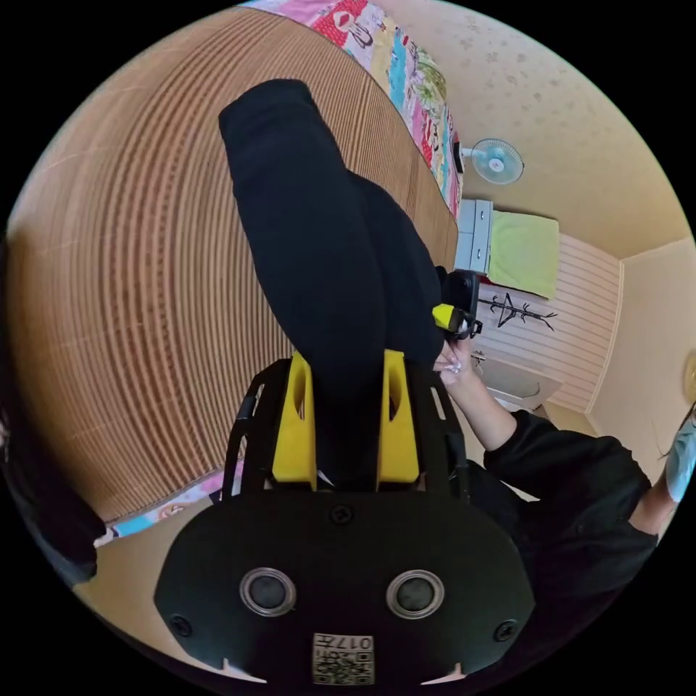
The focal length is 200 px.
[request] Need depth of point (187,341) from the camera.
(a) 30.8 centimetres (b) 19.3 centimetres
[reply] (b) 19.3 centimetres
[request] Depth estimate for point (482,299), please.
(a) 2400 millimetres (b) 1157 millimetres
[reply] (a) 2400 millimetres
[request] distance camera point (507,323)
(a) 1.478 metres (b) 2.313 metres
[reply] (b) 2.313 metres
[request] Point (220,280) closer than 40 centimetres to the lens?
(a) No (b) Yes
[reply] (b) Yes
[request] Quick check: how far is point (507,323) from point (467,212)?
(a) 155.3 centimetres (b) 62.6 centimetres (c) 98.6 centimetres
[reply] (a) 155.3 centimetres
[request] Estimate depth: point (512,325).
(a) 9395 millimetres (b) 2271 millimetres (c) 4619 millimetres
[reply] (b) 2271 millimetres
